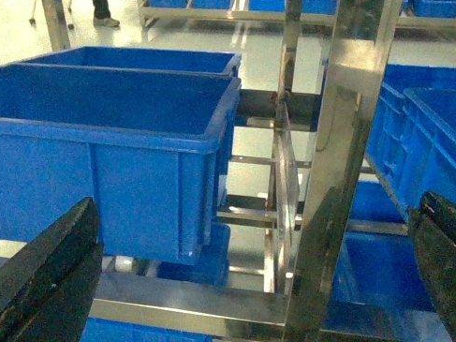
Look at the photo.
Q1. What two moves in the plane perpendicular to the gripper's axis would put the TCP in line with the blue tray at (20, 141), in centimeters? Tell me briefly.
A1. You'd move 23.6 centimeters to the left and 15.9 centimeters down.

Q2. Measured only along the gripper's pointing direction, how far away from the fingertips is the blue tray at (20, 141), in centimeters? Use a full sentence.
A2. Along the gripper's pointing direction, the blue tray at (20, 141) lies ahead of the fingertips by 28.2 centimeters.

